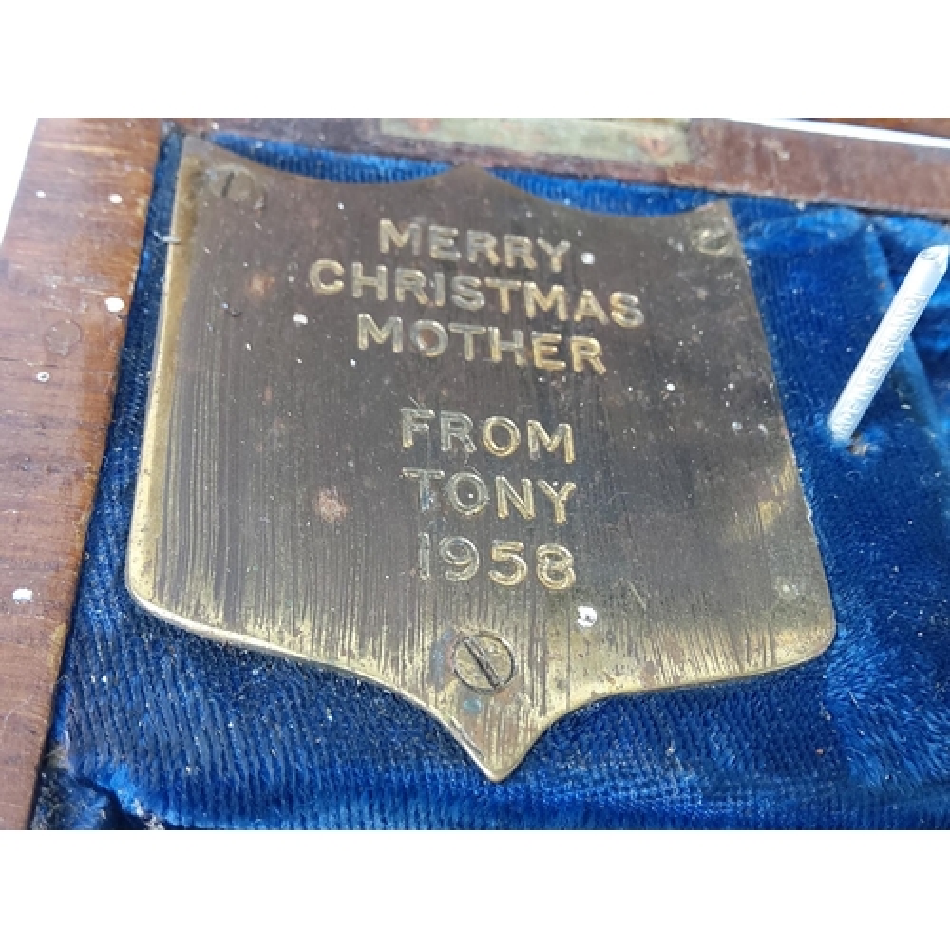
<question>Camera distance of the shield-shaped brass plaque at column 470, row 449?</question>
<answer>Roughly 12.6 centimeters.</answer>
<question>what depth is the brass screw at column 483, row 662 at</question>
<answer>Roughly 11.7 centimeters.</answer>
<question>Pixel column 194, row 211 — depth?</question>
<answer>Roughly 13.5 centimeters.</answer>
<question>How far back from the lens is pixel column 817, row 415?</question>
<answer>Roughly 13.7 centimeters.</answer>
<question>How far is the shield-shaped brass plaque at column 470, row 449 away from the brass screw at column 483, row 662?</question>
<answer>Roughly 1.8 centimeters.</answer>
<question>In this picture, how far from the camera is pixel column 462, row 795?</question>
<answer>Roughly 11.6 centimeters.</answer>
